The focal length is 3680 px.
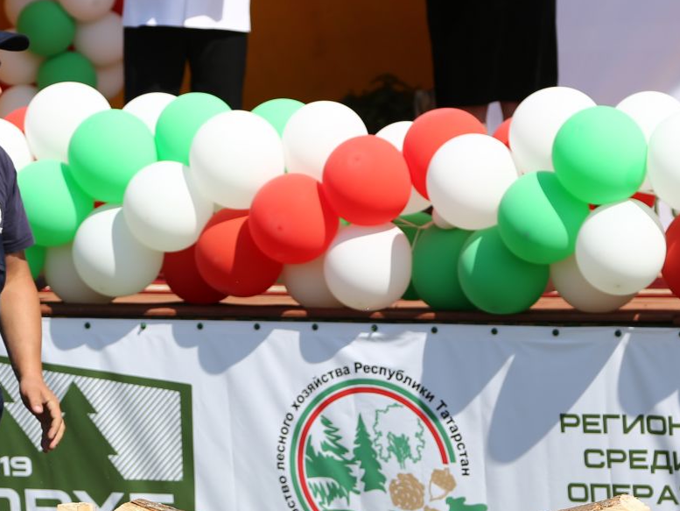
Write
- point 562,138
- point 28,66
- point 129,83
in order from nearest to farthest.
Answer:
point 562,138
point 129,83
point 28,66

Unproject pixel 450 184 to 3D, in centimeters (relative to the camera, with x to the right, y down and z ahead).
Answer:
(35, -23, 1173)

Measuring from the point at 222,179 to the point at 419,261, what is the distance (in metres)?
0.72

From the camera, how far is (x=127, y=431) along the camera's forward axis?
42.7 ft

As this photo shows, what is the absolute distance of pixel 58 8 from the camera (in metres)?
20.5

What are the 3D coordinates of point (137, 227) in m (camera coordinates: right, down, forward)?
(-0.69, -0.09, 12.56)

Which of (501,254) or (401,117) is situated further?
(401,117)

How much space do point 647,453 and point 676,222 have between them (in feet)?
2.53

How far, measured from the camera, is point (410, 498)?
12341mm

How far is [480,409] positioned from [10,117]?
2703mm

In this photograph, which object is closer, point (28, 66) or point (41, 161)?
point (41, 161)

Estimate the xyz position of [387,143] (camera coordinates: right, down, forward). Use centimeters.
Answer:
(15, -37, 1203)

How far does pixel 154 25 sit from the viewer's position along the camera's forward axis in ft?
49.6

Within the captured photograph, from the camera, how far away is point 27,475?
1324 centimetres

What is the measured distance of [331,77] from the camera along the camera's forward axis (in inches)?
894

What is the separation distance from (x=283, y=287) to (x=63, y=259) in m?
1.30

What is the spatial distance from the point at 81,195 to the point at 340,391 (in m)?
1.25

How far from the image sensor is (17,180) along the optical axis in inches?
456

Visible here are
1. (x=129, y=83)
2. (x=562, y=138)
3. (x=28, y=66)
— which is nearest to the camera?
(x=562, y=138)

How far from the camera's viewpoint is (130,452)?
13.0 metres

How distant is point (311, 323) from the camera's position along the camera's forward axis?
12.5m

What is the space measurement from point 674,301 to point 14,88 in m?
8.79
